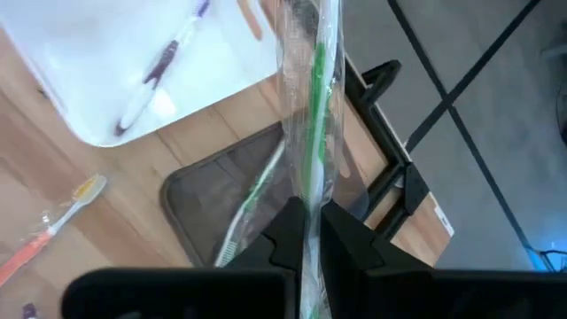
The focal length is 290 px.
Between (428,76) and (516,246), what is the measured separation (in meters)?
1.484

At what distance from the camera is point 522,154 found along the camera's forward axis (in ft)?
7.584

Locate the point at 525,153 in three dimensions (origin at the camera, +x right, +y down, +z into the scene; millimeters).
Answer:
(1984, -62, 2334)

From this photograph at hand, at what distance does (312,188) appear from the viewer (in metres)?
0.099

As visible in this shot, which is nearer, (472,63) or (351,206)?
(351,206)

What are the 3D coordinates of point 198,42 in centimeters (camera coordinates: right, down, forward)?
(-9.8, -13.8, 33.2)

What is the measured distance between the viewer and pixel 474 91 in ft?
6.844

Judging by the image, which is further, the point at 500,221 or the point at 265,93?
the point at 500,221

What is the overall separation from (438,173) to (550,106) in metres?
1.731

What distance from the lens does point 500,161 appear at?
2.165 meters

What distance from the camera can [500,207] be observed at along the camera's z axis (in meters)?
2.116

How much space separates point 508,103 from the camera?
7.501ft

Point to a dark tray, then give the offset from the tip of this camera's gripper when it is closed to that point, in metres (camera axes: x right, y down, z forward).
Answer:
(235,199), offset (-0.068, 0.027, 0.232)

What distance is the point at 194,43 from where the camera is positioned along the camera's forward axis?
1.080 ft

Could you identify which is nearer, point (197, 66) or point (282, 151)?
point (197, 66)

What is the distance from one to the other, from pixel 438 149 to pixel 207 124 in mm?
1854

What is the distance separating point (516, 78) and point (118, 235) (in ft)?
9.991

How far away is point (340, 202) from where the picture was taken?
40.3 centimetres
